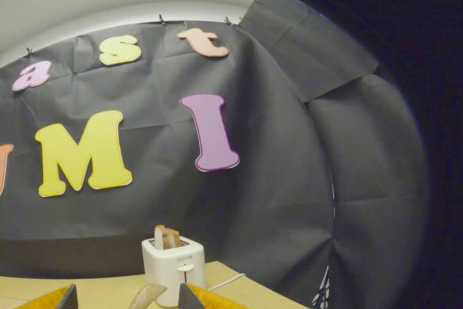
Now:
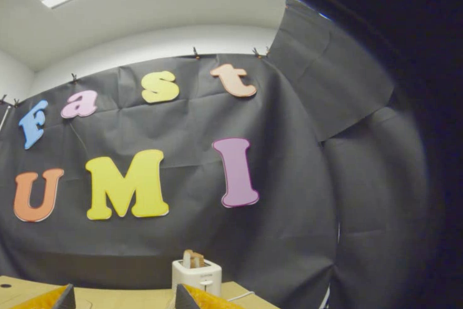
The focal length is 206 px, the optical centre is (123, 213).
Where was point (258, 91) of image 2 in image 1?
[230, 52]
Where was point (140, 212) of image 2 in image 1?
[98, 184]
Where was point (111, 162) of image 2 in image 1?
[63, 129]
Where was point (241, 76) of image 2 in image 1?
[211, 39]
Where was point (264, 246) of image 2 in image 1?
[250, 217]
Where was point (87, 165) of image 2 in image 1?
[37, 135]
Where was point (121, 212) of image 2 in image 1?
[76, 185]
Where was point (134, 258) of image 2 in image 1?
[95, 239]
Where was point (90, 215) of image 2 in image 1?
[42, 192]
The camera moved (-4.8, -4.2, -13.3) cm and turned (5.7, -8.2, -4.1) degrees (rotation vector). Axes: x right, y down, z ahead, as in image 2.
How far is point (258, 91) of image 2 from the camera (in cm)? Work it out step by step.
Match in image 1: (230, 52)
Lens distortion: too large to triangulate
Depth by eye ≈ 64.8 cm
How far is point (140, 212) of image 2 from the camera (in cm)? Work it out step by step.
Match in image 1: (98, 184)
Lens distortion: small
Corrected for the turn = (98, 184) rotated by (-5.7, 8.2, 4.1) degrees = (129, 204)
Parallax in x = 129 − 140 = -11 px
Pixels from centre = 129 − 123 = 6 px
Depth = (focal length × move right − pixels from centre × move ahead) / parallax = (206 × (-4.8) − 6 × (-13.3)) / (-11) = (-988.8 − (-79.8)) / (-11) = -909 / (-11) = 82.6 cm
